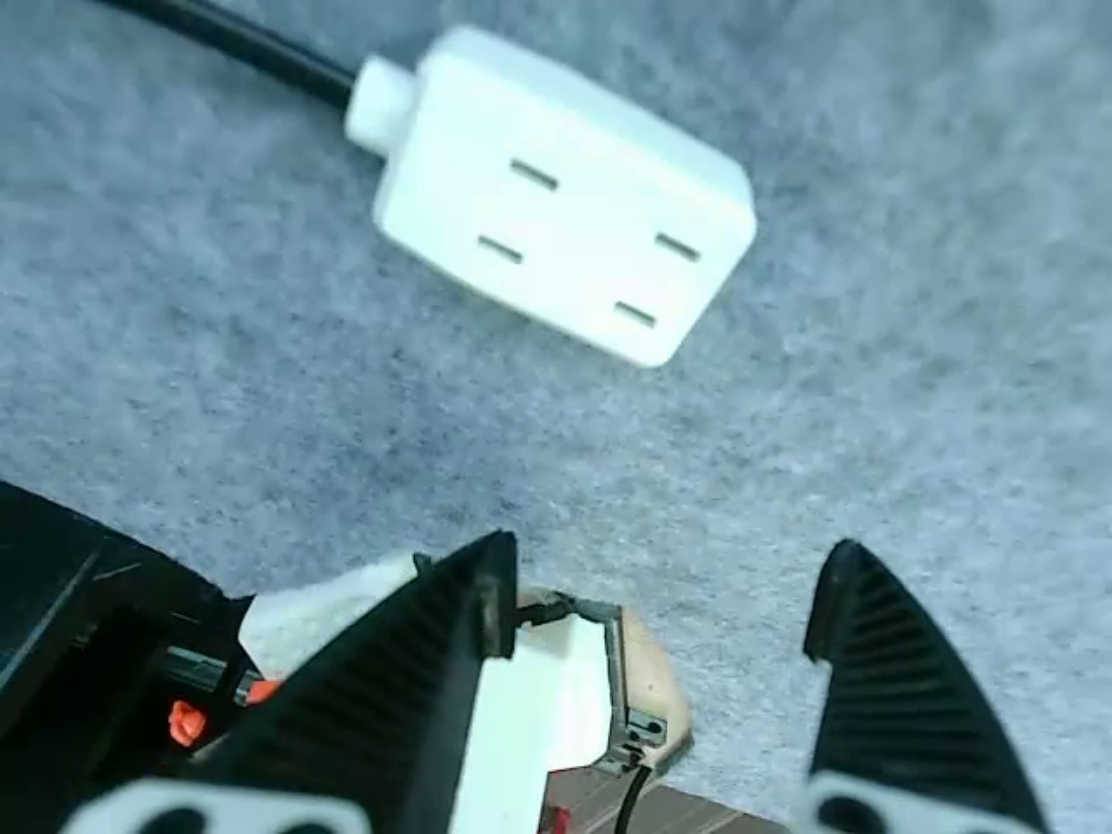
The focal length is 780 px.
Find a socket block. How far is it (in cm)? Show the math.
Pixel: (565, 218)
Edges: (353, 87), (720, 289)
Size in pixels = √((720 − 353)² + (289 − 87)²) = 419 px
Physical size ≈ 5.5 cm
Depth = focal length × physical size / size in pixels = 780 × 5.5 / 419 = 10.2 cm
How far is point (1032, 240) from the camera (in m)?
0.116
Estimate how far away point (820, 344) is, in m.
0.133
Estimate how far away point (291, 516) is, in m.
0.185
